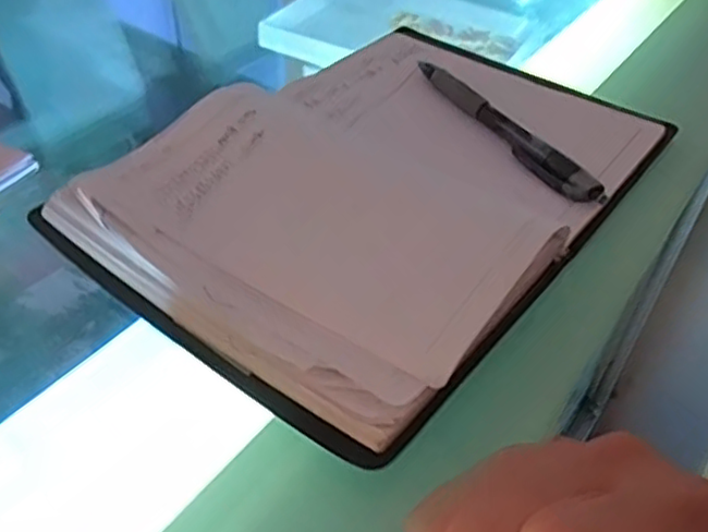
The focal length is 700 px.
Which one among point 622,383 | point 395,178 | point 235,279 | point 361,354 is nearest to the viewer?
point 361,354

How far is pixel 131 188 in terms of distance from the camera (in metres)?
0.29

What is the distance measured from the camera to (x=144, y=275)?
0.846 feet

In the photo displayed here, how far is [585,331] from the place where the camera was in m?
1.05

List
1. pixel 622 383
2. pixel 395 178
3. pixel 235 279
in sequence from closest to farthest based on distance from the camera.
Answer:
pixel 235 279
pixel 395 178
pixel 622 383

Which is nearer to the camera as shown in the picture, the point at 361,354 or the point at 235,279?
the point at 361,354

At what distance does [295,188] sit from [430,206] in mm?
56

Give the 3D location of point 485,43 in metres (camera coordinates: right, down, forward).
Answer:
(0.159, -0.269, 0.849)

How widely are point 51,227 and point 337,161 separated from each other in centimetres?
11.7

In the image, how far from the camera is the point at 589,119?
1.231 ft

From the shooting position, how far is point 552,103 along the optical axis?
15.13 inches

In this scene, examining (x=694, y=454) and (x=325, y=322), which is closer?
(x=325, y=322)

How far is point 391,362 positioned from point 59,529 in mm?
485

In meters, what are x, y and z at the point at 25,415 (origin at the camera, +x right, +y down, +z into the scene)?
(-0.294, 0.134, 0.629)

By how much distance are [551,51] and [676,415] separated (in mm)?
834

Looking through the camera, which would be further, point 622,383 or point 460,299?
point 622,383

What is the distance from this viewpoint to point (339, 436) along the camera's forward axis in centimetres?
21.7

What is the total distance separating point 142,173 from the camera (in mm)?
294

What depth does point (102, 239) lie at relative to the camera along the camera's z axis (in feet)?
0.88

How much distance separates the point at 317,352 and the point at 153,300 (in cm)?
6.8

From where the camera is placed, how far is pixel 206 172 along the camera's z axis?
0.29 meters

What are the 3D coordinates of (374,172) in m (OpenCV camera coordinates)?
(0.008, -0.038, 0.290)

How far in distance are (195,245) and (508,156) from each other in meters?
0.15
